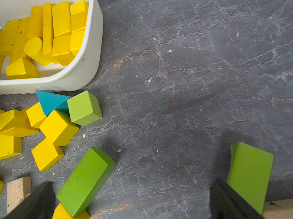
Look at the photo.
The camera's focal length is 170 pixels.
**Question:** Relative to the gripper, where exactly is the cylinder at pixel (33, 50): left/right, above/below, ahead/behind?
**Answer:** left 14.4 centimeters, up 3.1 centimeters, forward 19.4 centimeters

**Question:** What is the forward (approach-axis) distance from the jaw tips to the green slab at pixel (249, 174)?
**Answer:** roughly 4.6 centimeters

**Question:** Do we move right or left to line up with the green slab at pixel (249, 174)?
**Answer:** right

